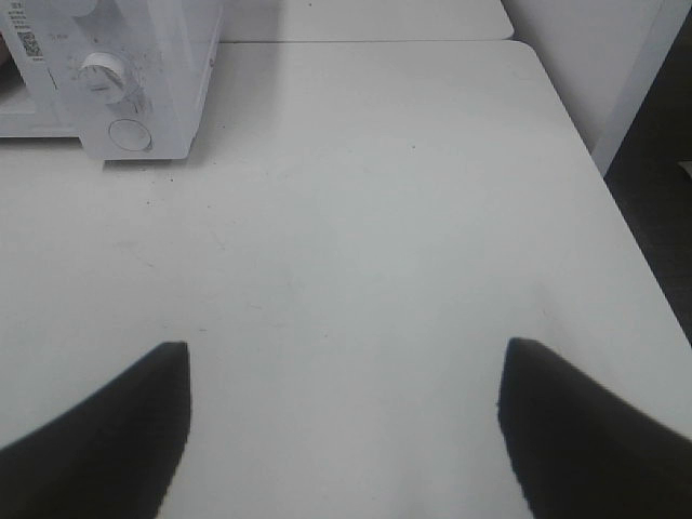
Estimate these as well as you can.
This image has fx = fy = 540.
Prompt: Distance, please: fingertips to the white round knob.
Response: 395 mm.

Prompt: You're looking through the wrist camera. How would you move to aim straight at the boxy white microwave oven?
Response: You'd go 158 mm left and 46 mm up.

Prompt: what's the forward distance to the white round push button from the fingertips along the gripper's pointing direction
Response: 395 mm more.

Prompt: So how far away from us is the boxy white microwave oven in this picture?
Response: Depth: 441 mm.

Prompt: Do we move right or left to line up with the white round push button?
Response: That's left.

